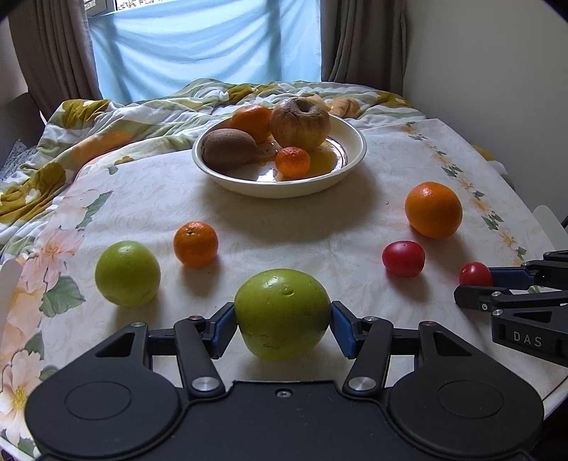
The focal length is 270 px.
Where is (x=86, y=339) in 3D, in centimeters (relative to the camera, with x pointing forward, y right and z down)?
(16.1, -16.1, 7.5)

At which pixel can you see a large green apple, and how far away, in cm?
(282,312), 12.1 cm

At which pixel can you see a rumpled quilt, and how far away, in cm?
[106,120], 70.5 cm

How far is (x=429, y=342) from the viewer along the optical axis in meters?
0.080

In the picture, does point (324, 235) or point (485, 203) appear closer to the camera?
point (324, 235)

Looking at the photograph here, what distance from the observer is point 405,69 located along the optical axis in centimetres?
104.7

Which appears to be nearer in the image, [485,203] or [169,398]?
[169,398]

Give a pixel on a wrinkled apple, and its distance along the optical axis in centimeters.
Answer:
[300, 122], 26.1 centimeters

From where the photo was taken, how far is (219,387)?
2.37 inches

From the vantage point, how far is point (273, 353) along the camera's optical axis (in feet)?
0.420

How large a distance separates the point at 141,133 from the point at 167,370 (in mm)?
866

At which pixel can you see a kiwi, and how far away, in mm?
(229, 148), 264 mm

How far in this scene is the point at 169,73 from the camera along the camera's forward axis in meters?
1.147

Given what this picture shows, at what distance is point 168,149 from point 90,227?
0.503 m

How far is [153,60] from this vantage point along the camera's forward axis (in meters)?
1.066

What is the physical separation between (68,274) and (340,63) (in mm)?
1441

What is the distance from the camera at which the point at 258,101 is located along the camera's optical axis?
92.1 centimetres

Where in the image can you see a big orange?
[432,209]

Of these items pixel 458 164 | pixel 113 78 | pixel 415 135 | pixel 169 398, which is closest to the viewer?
pixel 169 398

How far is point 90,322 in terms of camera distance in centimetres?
17.2

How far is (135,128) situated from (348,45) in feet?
3.562

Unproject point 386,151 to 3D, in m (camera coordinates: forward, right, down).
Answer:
(0.323, 0.138, -0.130)

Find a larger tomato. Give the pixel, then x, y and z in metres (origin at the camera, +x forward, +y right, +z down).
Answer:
(403, 258), at (0.185, 0.089, 0.008)
